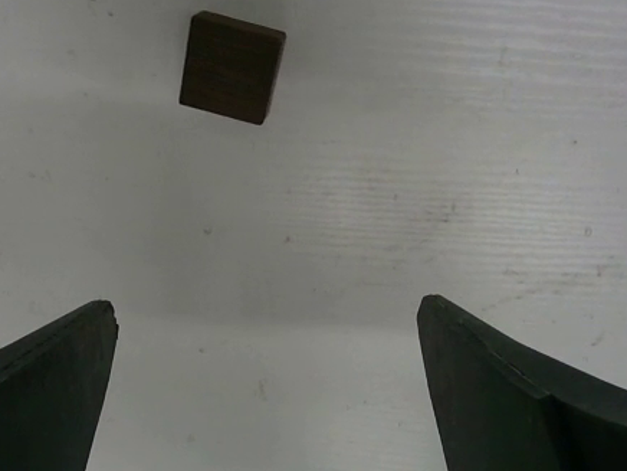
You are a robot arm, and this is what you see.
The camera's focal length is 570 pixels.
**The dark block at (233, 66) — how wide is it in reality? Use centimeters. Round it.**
3

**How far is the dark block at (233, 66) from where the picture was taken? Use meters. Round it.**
0.18

